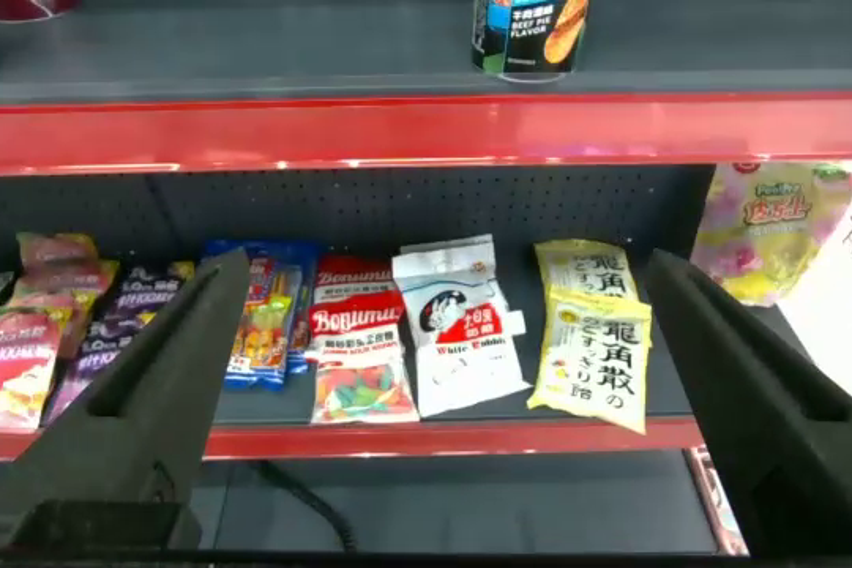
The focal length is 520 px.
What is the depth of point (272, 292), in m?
0.71
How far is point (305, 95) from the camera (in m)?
0.30
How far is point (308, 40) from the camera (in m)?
0.35
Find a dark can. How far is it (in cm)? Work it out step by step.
Position in the image: (529, 37)
Edges: (472, 41), (578, 41)
Size in the image = 578 − 472 = 106 px
True size ≈ 5.9 cm
Distance = focal length × true size / size in the image = 520 × 5.9 / 106 = 28.9 cm
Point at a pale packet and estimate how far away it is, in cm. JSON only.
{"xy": [770, 221], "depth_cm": 66.2}
